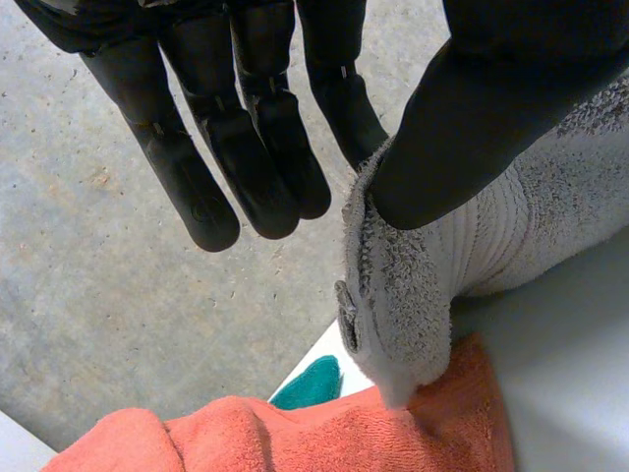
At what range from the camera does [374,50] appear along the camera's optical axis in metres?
0.663

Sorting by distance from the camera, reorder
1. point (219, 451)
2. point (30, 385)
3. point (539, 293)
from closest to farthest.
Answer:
point (219, 451) → point (539, 293) → point (30, 385)

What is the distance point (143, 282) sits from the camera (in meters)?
0.572

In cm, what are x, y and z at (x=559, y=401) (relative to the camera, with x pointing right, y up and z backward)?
(13.3, -8.8, -20.8)

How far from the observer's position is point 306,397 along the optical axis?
0.403 m

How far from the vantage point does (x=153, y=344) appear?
0.572m

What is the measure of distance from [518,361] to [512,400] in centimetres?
2.9

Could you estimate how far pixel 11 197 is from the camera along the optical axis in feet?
1.770

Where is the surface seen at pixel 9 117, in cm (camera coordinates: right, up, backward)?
(-43.4, 17.3, -54.3)

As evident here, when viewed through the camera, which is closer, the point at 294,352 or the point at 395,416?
the point at 395,416

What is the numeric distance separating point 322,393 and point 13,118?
568mm

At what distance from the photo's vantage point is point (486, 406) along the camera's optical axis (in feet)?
0.775

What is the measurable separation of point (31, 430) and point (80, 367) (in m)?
0.102

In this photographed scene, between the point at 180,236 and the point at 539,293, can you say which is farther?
the point at 180,236

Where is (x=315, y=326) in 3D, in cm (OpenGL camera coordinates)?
(0.1, -14.1, -62.3)

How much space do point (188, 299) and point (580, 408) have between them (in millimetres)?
508

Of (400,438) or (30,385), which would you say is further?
(30,385)

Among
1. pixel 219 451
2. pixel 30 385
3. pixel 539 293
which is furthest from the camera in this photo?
pixel 30 385

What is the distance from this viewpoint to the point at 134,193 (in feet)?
1.882

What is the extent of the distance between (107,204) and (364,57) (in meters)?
0.477

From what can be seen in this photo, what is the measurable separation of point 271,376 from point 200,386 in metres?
0.108

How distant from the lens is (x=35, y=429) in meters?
0.535

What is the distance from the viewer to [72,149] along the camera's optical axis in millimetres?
558
